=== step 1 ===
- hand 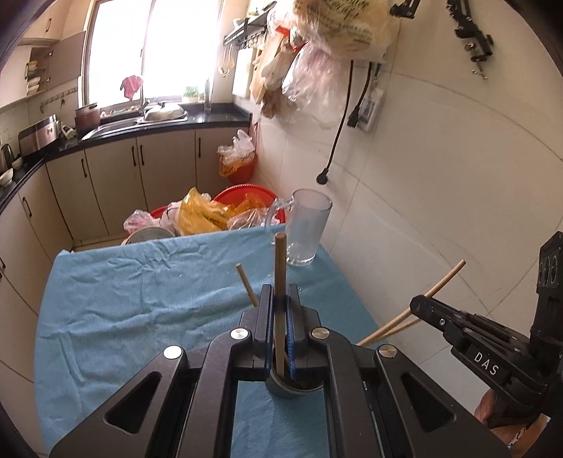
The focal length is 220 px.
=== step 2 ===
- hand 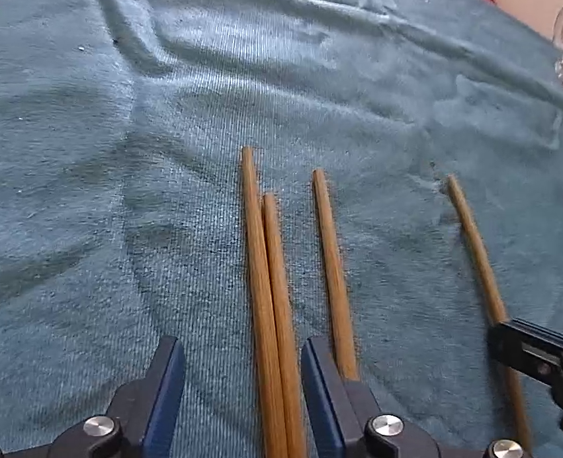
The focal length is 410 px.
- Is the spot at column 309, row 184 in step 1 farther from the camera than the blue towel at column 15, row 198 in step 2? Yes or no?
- yes
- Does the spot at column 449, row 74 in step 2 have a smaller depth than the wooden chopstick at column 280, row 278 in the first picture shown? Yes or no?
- no
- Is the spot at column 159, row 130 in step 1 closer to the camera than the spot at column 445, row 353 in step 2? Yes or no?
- no
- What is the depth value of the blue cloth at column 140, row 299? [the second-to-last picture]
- 332 mm
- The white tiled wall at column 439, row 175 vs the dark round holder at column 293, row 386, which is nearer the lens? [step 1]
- the dark round holder
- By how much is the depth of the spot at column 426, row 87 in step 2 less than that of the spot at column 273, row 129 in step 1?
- 664 mm
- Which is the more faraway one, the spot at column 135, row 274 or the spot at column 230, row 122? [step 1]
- the spot at column 230, row 122
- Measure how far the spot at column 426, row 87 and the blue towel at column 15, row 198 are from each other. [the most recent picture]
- 260 mm
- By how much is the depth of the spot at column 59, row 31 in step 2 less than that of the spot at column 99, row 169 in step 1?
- 756 mm
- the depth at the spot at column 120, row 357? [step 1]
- 237 mm
